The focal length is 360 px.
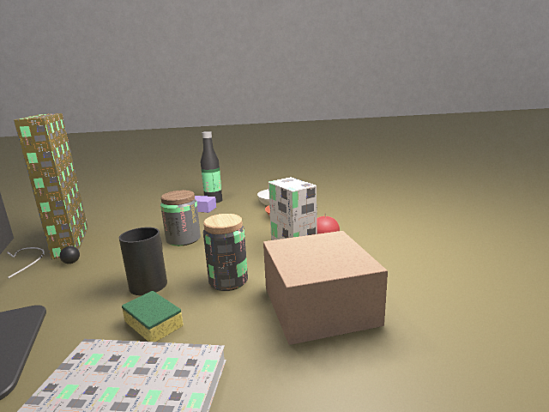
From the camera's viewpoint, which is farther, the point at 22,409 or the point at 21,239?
the point at 21,239

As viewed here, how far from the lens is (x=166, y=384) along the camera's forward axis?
42.9cm

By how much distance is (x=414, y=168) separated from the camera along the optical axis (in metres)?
1.529

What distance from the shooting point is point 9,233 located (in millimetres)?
723

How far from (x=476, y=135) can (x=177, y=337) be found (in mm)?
2417

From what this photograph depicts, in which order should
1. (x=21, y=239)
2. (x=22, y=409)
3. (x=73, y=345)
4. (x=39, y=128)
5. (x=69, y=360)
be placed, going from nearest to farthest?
1. (x=22, y=409)
2. (x=69, y=360)
3. (x=73, y=345)
4. (x=39, y=128)
5. (x=21, y=239)

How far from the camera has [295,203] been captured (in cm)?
72.5

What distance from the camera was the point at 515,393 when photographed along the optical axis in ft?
1.399

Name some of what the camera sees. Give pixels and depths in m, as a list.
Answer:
- box [52,180]: 0.784 m
- ball [69,255]: 0.786 m
- mug [143,260]: 0.646 m
- jar [180,217]: 0.843 m

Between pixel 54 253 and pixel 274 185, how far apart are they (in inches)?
21.16

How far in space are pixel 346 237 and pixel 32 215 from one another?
40.82 inches

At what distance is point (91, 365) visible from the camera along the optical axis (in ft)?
1.529

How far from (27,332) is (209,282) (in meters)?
0.295

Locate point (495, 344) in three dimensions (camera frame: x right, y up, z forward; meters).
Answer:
(0.314, -0.197, 0.505)

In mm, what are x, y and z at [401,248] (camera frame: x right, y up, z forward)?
(289, -96, 807)

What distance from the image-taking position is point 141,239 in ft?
2.305

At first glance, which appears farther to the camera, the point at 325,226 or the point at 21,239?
the point at 21,239

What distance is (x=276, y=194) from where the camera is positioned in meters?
0.768
